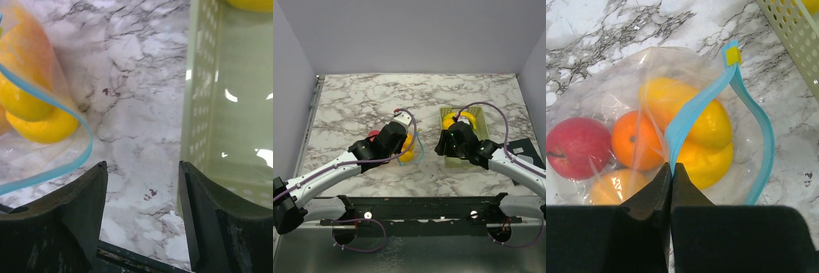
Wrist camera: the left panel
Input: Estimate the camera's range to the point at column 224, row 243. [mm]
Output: The camera is 55 mm from the point at column 224, row 243.
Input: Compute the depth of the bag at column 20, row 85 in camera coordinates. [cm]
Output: I'd say 17.8 cm.
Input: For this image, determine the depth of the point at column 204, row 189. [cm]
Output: 9.1 cm from the camera.
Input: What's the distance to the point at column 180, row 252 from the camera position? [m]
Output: 0.270 m from the camera.
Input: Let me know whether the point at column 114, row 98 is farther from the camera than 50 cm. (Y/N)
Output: N.
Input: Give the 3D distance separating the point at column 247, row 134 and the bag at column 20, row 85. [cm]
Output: Around 20.6 cm, point to point.
